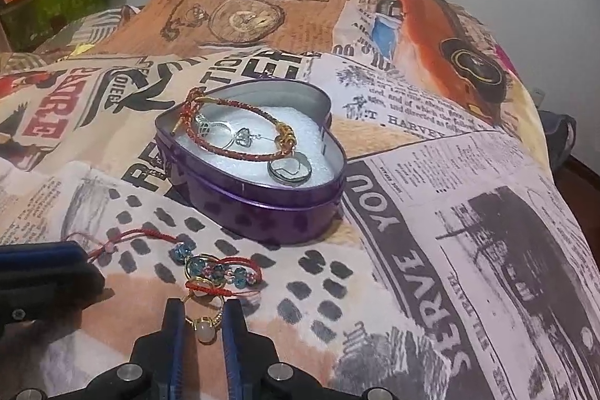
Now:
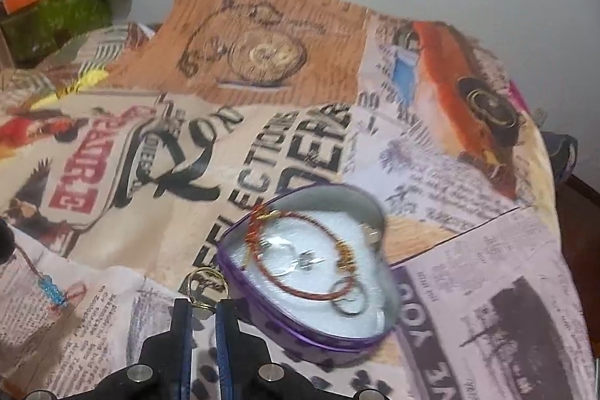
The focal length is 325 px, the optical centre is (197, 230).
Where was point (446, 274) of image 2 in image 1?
[413, 171]
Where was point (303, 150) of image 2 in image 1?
[259, 69]
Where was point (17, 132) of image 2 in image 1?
[3, 87]
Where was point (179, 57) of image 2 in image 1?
[163, 26]
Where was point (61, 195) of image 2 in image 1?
[35, 126]
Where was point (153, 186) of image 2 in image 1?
[114, 105]
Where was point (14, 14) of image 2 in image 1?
[12, 4]
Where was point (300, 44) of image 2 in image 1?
[278, 9]
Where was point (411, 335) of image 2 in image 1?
[372, 219]
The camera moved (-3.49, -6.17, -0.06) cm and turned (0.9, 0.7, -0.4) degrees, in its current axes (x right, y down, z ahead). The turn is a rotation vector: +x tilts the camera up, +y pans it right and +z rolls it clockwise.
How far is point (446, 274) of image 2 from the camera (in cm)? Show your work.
Same point in image 1: (413, 171)
Lens distortion: too large to triangulate
Depth: about 16.7 cm
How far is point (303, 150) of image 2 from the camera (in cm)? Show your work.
Same point in image 1: (259, 69)
Lens distortion: too large to triangulate
Depth: about 23.4 cm
